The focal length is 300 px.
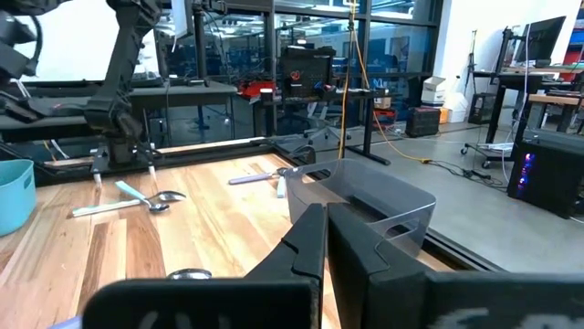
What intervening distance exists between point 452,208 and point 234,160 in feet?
7.002

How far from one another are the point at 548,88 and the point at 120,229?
11.165 ft

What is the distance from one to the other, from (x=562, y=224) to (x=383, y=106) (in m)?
2.933

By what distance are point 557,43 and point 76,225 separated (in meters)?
3.701

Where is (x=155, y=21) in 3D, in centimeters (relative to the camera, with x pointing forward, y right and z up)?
(69.6, -33.6, 34.2)

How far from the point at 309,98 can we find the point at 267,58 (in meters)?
1.368

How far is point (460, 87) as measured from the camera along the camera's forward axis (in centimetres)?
515.7

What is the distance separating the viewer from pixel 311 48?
2323mm

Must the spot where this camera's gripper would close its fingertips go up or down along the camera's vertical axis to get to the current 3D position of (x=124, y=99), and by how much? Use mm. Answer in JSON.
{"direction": "up", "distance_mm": 164}

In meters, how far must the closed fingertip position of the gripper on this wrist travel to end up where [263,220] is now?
0.390

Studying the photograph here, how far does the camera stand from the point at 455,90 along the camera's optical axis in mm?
5163

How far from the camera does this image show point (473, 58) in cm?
500.3

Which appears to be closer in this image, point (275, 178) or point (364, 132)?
point (275, 178)

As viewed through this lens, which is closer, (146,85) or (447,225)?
(146,85)

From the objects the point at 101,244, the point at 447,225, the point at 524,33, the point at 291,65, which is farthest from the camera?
the point at 524,33

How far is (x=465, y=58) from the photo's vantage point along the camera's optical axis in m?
4.999

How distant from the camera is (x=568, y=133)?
2.302m

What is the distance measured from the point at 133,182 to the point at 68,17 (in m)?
0.879

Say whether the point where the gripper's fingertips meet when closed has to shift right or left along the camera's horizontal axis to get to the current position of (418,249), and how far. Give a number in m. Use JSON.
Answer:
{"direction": "right", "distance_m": 0.146}

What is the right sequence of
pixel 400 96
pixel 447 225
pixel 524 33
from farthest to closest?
pixel 400 96 > pixel 524 33 > pixel 447 225

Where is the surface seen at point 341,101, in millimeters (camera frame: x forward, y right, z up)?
(2825, 425, 608)

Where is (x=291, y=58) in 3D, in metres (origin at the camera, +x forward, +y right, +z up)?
(2.284, -0.043, 0.824)

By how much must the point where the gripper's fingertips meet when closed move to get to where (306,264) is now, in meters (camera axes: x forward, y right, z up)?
(-0.047, -0.009, -0.002)

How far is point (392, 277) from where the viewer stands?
57 millimetres

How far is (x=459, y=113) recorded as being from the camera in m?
5.249

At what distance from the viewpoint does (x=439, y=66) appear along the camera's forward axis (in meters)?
5.058

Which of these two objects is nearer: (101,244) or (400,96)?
(101,244)
